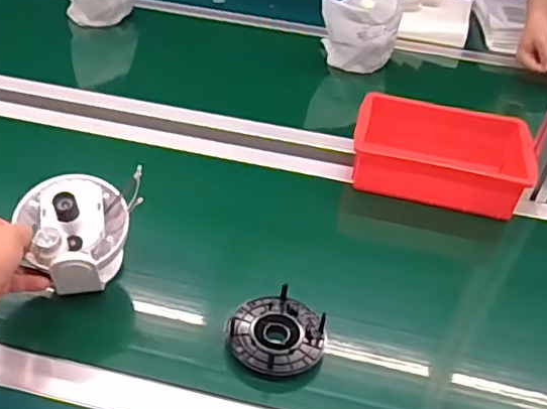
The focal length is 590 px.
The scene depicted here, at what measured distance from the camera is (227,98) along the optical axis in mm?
1282

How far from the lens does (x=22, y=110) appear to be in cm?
99.0

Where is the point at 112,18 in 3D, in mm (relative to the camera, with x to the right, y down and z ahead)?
(-319, -368, 1180)

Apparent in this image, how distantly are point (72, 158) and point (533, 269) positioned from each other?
78.0 cm

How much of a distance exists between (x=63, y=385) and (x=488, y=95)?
3.276ft

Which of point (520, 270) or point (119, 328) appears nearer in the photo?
point (119, 328)

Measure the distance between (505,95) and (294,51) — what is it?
0.437 m

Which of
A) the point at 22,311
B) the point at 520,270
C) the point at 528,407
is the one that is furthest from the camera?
the point at 520,270

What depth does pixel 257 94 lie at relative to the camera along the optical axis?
1269mm

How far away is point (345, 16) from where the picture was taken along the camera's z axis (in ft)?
3.469

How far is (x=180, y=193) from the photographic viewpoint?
112.3 centimetres

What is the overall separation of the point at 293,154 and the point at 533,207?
0.393 metres

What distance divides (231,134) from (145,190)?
204 mm

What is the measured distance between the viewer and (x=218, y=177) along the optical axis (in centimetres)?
110.8

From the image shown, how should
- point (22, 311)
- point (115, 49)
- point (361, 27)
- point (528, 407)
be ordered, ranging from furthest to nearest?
point (115, 49) > point (361, 27) > point (22, 311) > point (528, 407)

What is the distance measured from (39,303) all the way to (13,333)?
4.4cm

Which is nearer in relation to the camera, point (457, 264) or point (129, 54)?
point (457, 264)

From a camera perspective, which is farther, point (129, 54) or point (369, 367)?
point (129, 54)

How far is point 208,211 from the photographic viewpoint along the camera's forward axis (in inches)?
44.58

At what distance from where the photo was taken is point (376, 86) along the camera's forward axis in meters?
1.143

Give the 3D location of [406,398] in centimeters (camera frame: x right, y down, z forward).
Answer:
(13.6, 19.9, 59.3)

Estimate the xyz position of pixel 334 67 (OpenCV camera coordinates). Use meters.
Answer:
(0.115, -0.257, 1.130)

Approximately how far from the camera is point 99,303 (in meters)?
0.665
